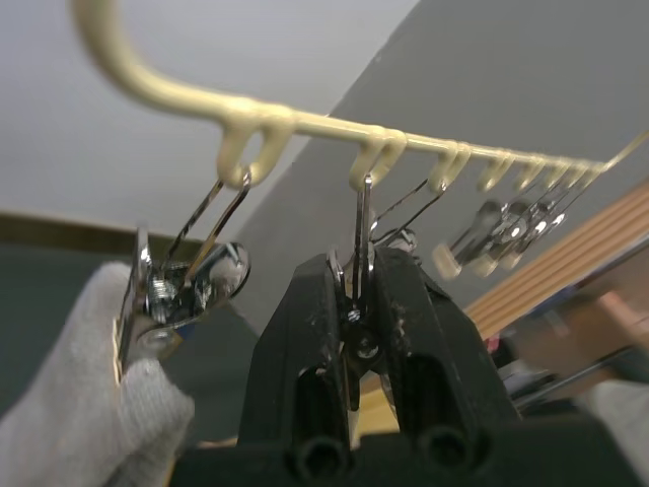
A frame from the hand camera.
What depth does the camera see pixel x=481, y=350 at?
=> approximately 6.7 cm
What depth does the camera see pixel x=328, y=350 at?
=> approximately 6.7 cm
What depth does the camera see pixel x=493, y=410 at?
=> approximately 5.9 cm
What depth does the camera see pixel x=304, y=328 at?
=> approximately 7.2 cm
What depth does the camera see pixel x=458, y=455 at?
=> approximately 5.2 cm
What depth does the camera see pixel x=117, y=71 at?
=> approximately 8.8 cm
